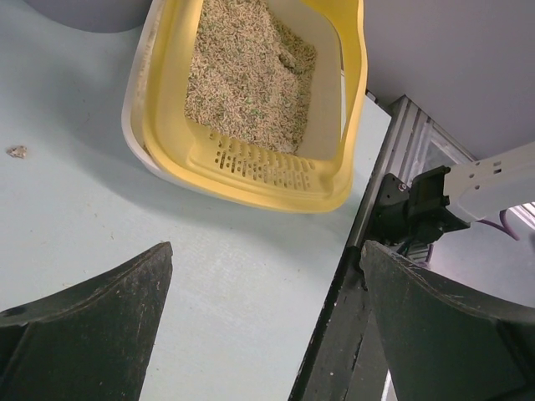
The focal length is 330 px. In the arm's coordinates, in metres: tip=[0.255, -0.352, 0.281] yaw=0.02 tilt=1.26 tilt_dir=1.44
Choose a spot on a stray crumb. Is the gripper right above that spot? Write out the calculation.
Stray crumb: at (19, 150)
Spot straight below the gripper: (172, 290)
Offset right in the image ≈ -0.176 m
Offset up in the image ≈ 0.142 m
Image right, in the arm's axes = (cos(yaw), sin(yaw)) = (cos(0.02), sin(0.02)) = (1.000, 0.020)
Image up, in the arm's axes = (-sin(yaw), cos(yaw)) = (-0.020, 1.000)
Move = offset right × image right + offset up × image up = -0.176 × (1.000, 0.020) + 0.142 × (-0.020, 1.000) = (-0.179, 0.138) m
Goal = tip + move = (0.255, -0.352) + (-0.179, 0.138) = (0.076, -0.214) m
Length of the move = √((-0.179)² + 0.138²) = 0.226 m
Lined up (within 0.02 m)? 0.226 ≥ 0.02, so no
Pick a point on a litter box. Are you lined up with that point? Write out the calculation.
Litter box: at (186, 154)
Spot straight below the gripper: (172, 290)
Offset right in the image ≈ -0.012 m (measured in the arm's xy plane; from this camera angle, the point appears right of the landing spot)
Offset up in the image ≈ 0.125 m
Image right, in the arm's axes = (cos(yaw), sin(yaw)) = (cos(0.02), sin(0.02)) = (1.000, 0.020)
Image up, in the arm's axes = (-sin(yaw), cos(yaw)) = (-0.020, 1.000)
Move = offset right × image right + offset up × image up = -0.012 × (1.000, 0.020) + 0.125 × (-0.020, 1.000) = (-0.015, 0.125) m
Goal = tip + move = (0.255, -0.352) + (-0.015, 0.125) = (0.240, -0.227) m
Length of the move = √((-0.015)² + 0.125²) = 0.126 m
Lined up (within 0.02 m)? 0.126 ≥ 0.02, so no
